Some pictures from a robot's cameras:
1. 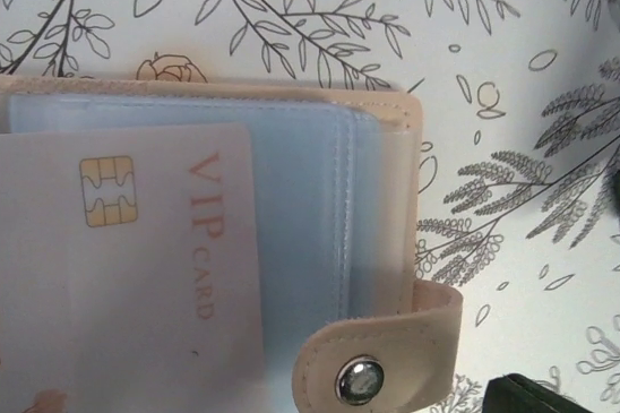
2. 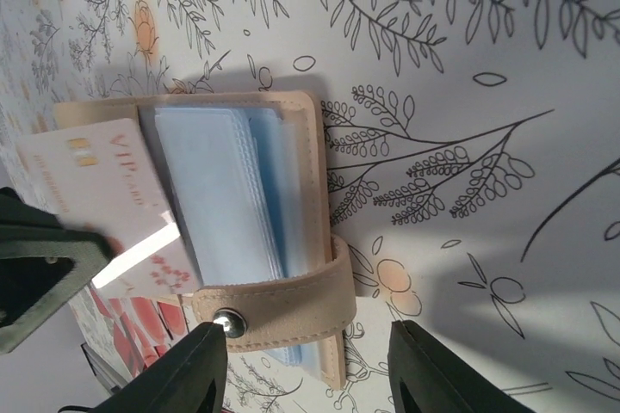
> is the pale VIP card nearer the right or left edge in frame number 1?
Left.
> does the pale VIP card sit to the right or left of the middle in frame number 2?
Left.
